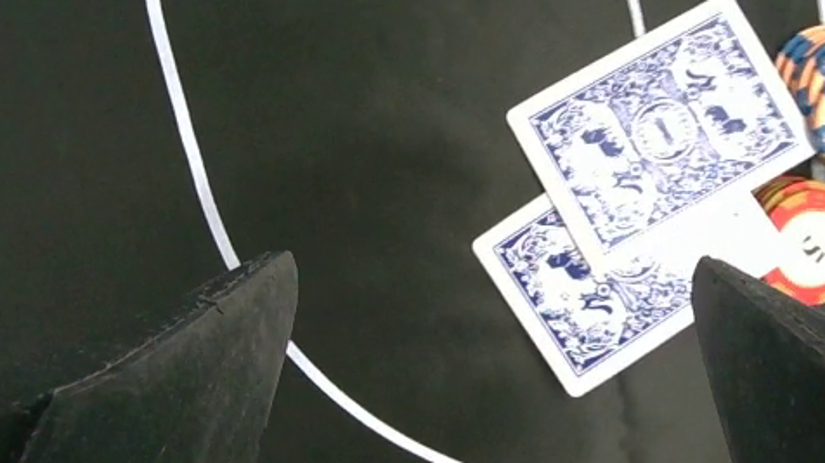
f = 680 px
estimated depth of the blue-backed card near (x=682, y=122): 0.230 m
lateral correction for the blue-backed card near (x=682, y=122): right
